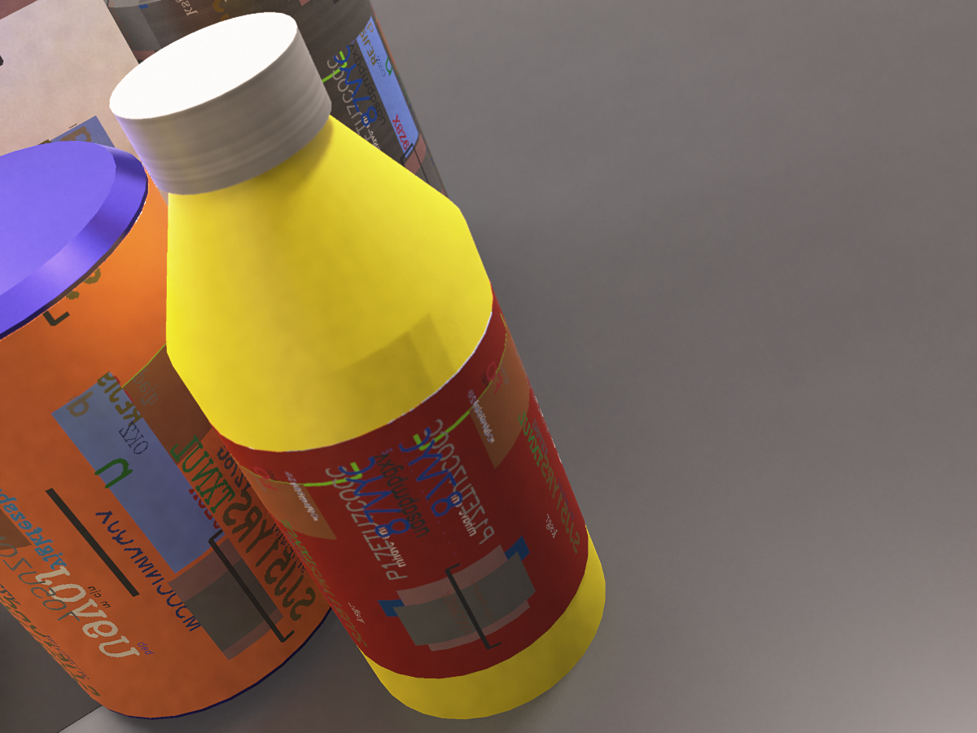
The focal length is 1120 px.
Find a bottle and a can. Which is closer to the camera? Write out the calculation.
Bottle: at (361, 375), depth ~ 17.0 cm
Can: at (124, 458), depth ~ 20.5 cm
Comparison: 17.0 < 20.5
Closer: bottle
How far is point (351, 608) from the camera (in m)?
0.211
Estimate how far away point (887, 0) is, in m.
0.394
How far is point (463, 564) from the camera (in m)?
0.199
